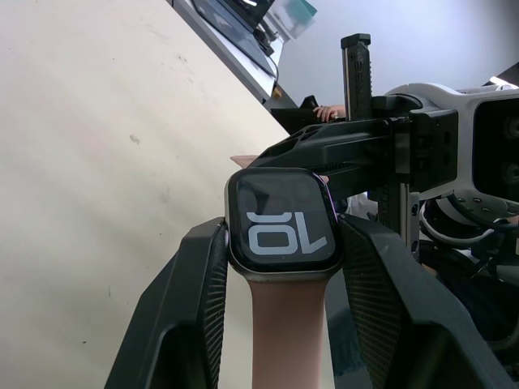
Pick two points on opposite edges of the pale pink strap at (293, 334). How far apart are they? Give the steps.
Physical span ≈ 2.0 cm
Endpoints: (253, 335), (321, 334)
Apparent span = √((321 − 253)² + (335 − 334)²) = 68 px
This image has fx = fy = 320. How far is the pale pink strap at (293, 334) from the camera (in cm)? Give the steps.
Depth = focal length × physical span ÷ apparent span = 320 × 2.0 ÷ 68 = 9.4 cm
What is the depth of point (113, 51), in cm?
31.7
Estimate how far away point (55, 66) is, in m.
0.239
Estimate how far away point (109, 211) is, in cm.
19.9
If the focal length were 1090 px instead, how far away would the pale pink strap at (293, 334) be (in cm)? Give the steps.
Depth = focal length × physical span ÷ apparent span = 1090 × 2.0 ÷ 68 = 32.1 cm
